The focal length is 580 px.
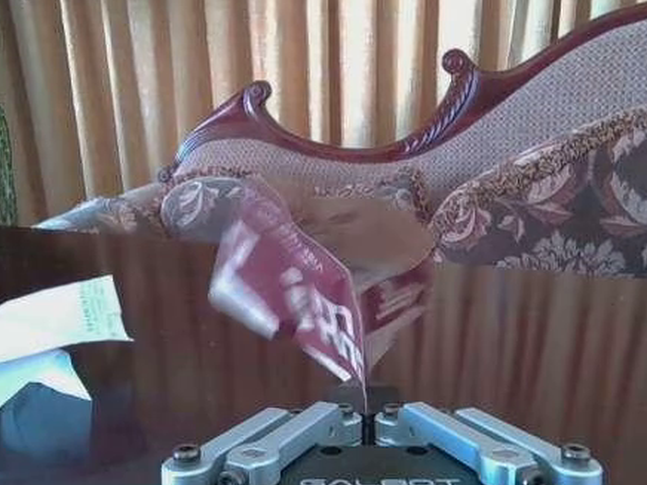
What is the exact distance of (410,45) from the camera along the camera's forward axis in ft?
6.70

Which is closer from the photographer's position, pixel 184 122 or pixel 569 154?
pixel 569 154

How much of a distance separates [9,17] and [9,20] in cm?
1.2

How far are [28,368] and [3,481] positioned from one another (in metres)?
0.05

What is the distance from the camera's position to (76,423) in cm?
25.9

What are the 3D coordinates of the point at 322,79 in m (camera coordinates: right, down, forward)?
(-0.001, -0.603, 2.168)

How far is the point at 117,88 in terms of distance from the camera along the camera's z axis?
2395mm

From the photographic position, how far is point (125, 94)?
94.76 inches

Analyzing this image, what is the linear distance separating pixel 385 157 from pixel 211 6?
3.526 ft

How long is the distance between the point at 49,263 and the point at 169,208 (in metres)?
1.09

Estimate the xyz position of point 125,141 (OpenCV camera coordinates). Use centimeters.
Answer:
(-83.0, -42.3, 246.1)

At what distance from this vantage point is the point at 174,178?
62.18 inches

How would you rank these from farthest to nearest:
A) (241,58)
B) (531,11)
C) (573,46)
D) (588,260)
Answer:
1. (241,58)
2. (531,11)
3. (573,46)
4. (588,260)

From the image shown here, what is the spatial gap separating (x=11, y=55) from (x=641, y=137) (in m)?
2.46

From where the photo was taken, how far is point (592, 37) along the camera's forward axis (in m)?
1.41

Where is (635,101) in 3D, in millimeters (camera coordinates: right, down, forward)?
(722, -326, 1334)

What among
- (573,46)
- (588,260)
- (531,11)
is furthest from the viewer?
(531,11)

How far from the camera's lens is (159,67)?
7.754ft

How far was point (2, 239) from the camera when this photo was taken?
0.54 meters

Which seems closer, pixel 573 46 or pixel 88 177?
pixel 573 46

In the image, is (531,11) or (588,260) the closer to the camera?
(588,260)

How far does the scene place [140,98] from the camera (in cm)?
242.1

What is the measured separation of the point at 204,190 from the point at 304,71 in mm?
883
